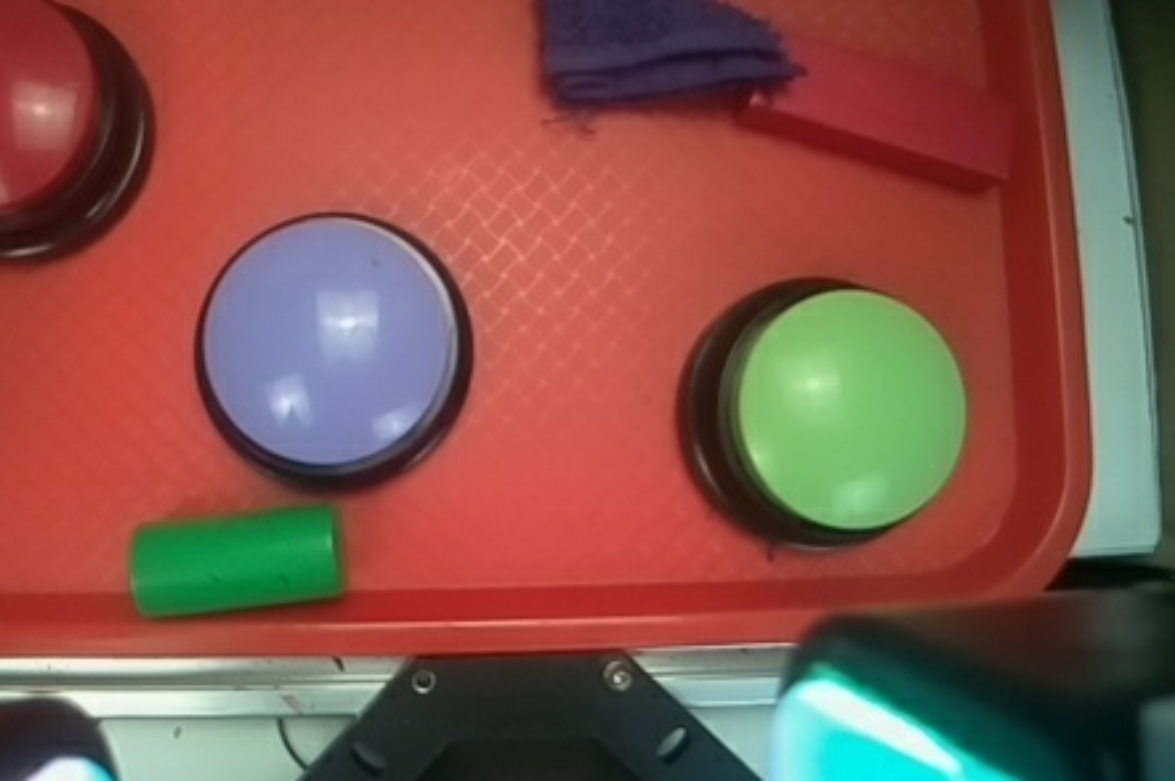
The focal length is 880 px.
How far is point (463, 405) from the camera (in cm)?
28.1
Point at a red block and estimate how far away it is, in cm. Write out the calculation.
Pixel: (878, 115)
Edge pixels: (869, 163), (899, 64)
Apparent size = √((899 - 869)² + (163 - 64)²) = 103 px
Actual size ≈ 3.4 cm
Depth = focal length · actual size / apparent size = 880 · 3.4 / 103 = 29.0 cm
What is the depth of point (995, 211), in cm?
29.0
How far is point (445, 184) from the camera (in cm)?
28.3
